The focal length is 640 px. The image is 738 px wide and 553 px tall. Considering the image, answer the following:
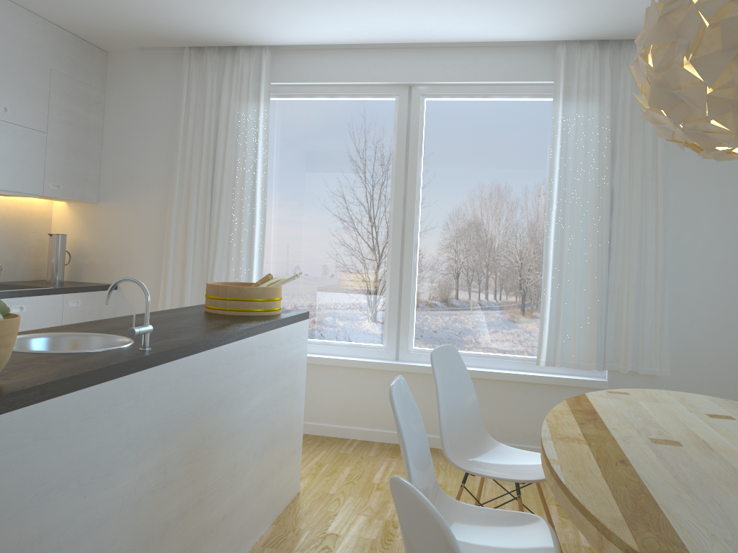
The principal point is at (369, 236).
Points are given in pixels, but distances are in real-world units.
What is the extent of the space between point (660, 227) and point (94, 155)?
3.97m

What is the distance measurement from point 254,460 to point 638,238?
2676 mm

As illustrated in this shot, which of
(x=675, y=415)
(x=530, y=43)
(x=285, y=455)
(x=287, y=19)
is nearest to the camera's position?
(x=675, y=415)

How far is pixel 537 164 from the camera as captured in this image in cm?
428

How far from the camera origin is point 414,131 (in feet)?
14.5

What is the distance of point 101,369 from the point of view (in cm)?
162

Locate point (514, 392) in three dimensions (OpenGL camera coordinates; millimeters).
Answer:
(954, -1019, -4168)

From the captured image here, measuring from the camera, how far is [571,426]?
2.14m

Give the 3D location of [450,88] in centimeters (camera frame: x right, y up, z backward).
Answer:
(56, 102, -438)

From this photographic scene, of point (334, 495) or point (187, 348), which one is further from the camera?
point (334, 495)

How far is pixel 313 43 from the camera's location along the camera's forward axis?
440 cm

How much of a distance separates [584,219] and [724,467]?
2416mm

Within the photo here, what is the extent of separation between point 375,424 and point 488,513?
2.37 meters

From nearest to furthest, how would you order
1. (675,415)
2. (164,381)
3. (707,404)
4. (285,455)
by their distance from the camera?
(164,381), (675,415), (707,404), (285,455)

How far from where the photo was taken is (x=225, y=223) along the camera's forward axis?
4.51m

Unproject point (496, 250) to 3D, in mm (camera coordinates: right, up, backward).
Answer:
(865, -94, -4315)

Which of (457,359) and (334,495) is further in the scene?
(334,495)

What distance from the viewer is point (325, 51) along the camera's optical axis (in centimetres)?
451

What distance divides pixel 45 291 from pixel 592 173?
3.53 metres

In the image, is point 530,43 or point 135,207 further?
point 135,207

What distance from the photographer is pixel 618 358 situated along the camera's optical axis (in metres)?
3.96

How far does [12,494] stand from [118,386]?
0.39 meters

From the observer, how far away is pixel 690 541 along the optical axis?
4.21ft
